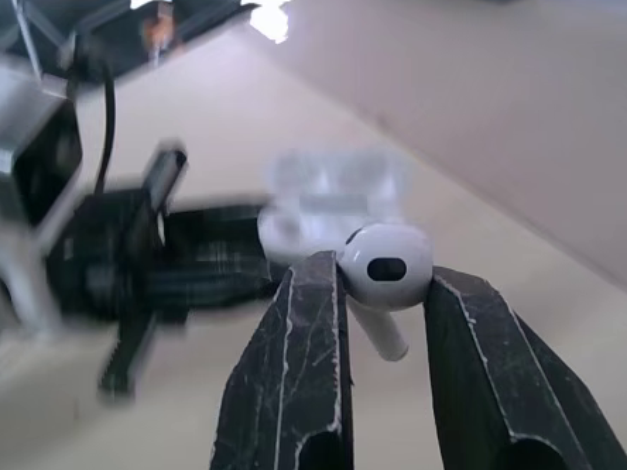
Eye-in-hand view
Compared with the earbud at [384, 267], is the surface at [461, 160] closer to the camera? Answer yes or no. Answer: No.
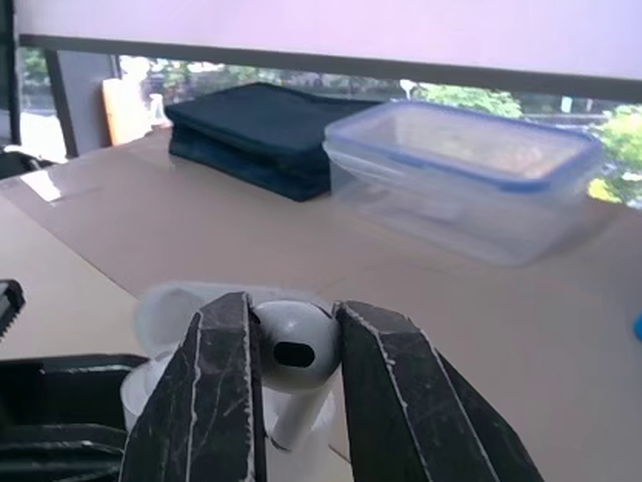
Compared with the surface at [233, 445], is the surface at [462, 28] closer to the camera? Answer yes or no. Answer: No.
